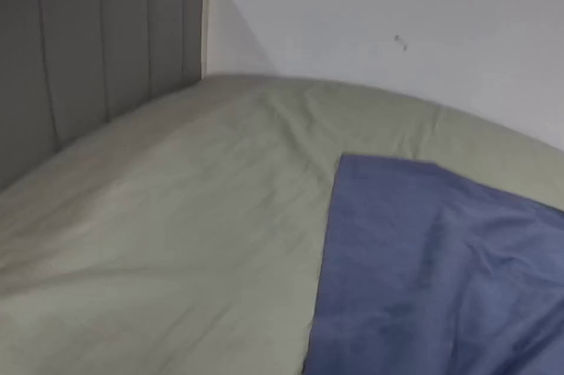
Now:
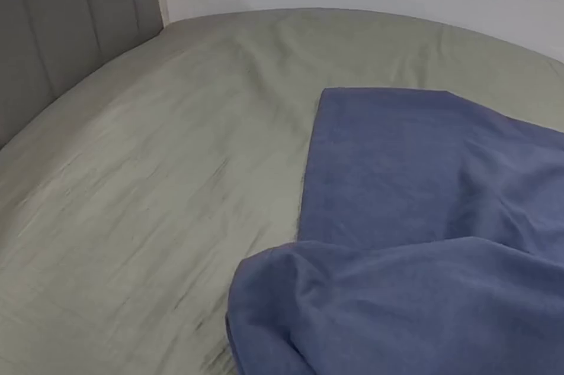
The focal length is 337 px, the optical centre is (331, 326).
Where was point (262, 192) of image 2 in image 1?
[300, 216]
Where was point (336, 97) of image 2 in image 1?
[351, 160]
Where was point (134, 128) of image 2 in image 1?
[194, 158]
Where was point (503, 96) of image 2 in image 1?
[480, 169]
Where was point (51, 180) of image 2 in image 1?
[123, 181]
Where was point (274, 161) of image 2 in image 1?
[307, 198]
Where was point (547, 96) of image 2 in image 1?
[519, 169]
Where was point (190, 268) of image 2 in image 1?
[250, 254]
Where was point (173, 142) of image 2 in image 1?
[230, 173]
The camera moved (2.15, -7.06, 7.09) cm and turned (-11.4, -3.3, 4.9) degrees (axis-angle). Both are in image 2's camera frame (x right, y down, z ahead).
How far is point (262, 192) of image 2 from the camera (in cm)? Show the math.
Same point in image 1: (300, 216)
Lens distortion: too large to triangulate
Estimated depth ≈ 20.6 cm
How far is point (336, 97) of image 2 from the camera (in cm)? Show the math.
Same point in image 1: (351, 160)
Lens distortion: too large to triangulate
Estimated depth ≈ 27.8 cm
